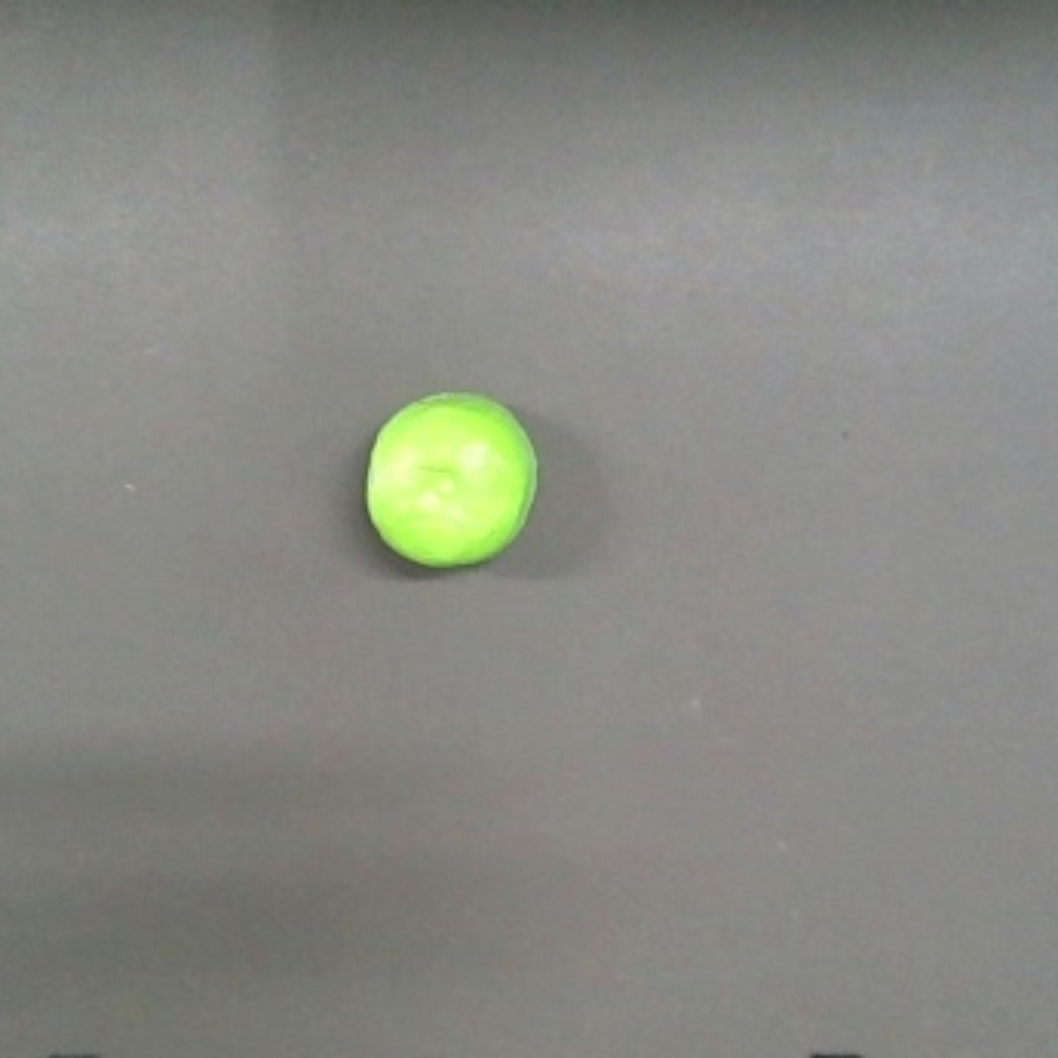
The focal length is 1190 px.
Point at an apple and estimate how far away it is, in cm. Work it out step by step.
Position in the image: (455, 486)
Edges: (452, 394), (452, 568)
Apparent size = 568 − 394 = 174 px
Physical size ≈ 7.2 cm
Depth = focal length × physical size / apparent size = 1190 × 7.2 / 174 = 49.2 cm
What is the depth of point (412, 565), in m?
0.563
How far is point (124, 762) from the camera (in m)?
0.586
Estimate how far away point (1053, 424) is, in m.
0.545
